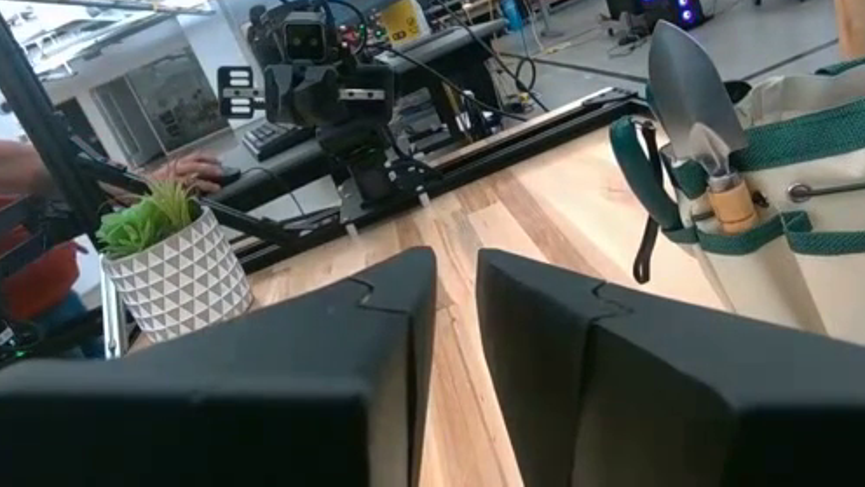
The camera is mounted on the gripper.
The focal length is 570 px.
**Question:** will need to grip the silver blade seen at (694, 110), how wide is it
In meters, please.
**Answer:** ~0.035 m

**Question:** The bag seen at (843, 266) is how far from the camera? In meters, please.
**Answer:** ~0.249 m

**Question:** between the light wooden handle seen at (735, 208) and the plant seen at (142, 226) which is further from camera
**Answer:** the plant

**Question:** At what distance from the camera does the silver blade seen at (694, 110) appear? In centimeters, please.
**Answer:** ~26.3 cm

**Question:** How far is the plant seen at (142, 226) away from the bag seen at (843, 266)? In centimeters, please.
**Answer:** ~61.9 cm

